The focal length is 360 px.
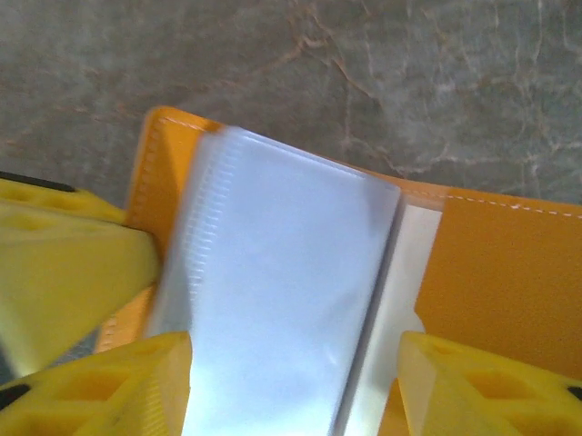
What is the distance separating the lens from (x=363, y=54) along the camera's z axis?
0.142 metres

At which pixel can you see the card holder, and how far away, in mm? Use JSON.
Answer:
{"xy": [500, 272], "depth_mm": 94}

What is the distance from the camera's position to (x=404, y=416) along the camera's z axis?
0.104 meters

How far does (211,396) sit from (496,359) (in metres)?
0.074

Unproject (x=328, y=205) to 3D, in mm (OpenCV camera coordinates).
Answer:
(10, -3, 106)

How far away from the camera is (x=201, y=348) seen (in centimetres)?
9.8

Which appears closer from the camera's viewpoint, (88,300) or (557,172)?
(88,300)

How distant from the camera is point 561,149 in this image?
10.6cm

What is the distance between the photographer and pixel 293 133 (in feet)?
0.499

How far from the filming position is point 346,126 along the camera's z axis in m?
0.140

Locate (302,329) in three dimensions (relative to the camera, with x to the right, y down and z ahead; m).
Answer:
(0.002, 0.035, 0.108)

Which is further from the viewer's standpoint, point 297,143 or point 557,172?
point 297,143

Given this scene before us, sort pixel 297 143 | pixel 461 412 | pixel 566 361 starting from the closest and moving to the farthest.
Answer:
pixel 461 412 < pixel 566 361 < pixel 297 143

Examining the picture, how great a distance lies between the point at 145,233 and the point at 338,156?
78 millimetres

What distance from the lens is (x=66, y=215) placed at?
0.094 meters

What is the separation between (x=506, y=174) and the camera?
0.366 ft

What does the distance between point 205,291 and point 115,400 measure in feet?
0.129

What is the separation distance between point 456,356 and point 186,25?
0.205 m
